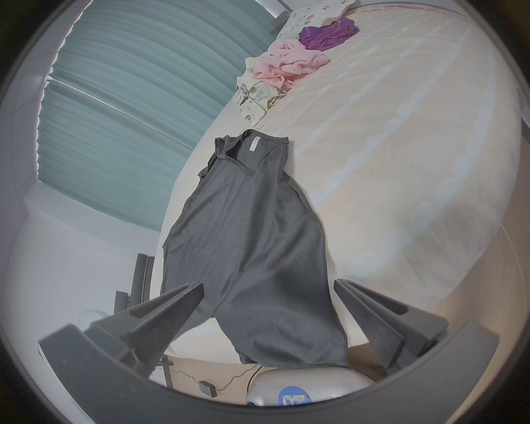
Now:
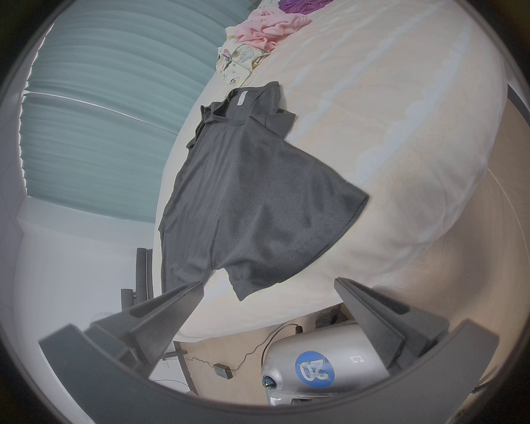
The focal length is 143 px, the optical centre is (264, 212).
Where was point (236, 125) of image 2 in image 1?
[246, 173]
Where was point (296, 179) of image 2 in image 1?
[293, 262]
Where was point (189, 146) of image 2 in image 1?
[200, 175]
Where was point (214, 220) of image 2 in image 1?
[217, 266]
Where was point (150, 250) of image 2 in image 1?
[151, 257]
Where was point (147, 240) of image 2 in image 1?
[150, 247]
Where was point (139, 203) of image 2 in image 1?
[146, 209]
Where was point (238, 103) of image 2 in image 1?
[251, 149]
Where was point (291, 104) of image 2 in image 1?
[299, 172]
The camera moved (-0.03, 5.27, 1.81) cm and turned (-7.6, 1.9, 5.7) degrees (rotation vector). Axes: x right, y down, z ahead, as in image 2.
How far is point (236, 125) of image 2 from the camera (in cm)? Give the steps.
In image 1: (246, 173)
Lens distortion: too large to triangulate
Estimated depth ≈ 22.6 cm
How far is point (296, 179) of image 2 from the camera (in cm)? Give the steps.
In image 1: (293, 262)
Lens distortion: small
Corrected for the turn = (293, 262) rotated by (7.6, -1.9, -5.7) degrees = (291, 239)
Shift in y = 239 − 179 = 60 px
Pixels from centre = 239 − 212 = 27 px
Depth = (focal length × move down − pixels from centre × move ahead) / shift = (143 × 5.27 − 27 × 1.81) / 60 = (753.61 − 48.87) / 60 = 704.74 / 60 = 11.7 cm
